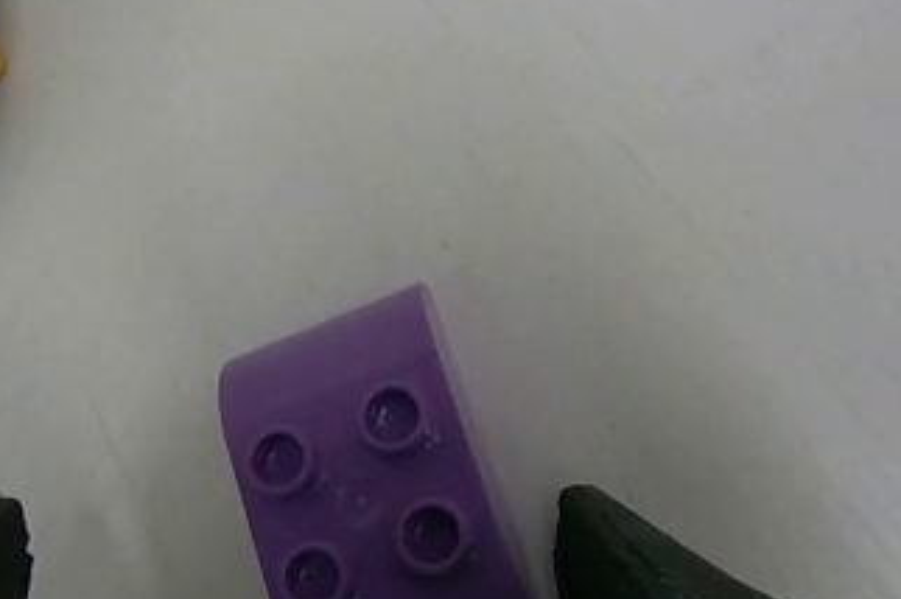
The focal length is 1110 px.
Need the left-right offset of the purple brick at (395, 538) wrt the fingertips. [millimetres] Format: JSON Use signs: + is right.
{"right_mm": 13}
